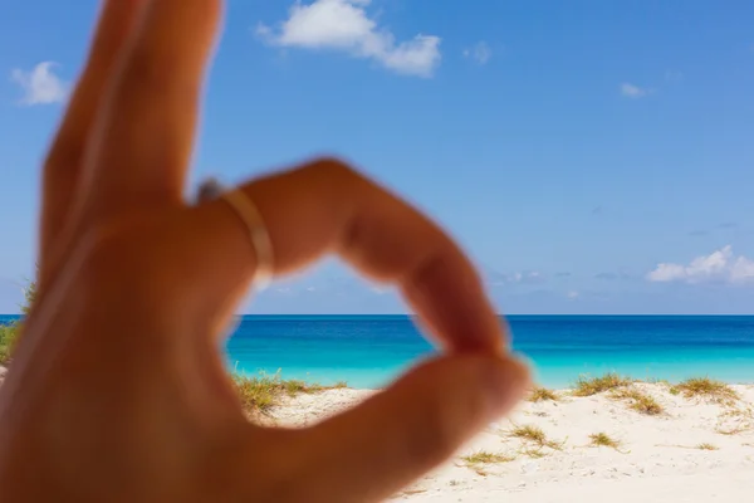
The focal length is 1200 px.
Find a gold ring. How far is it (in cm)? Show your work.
Pixel: (250, 224)
Opposite edges: (213, 180), (272, 279)
Size in pixels = sqrt((272 - 213)^2 + (279 - 180)^2) = 115 px
Actual size ≈ 2.0 cm
Depth = focal length * actual size / size in pixels = 1200 * 2.0 / 115 = 20.9 cm
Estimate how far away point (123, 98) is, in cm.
22.1
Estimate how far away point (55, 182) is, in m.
0.26
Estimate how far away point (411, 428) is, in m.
0.20
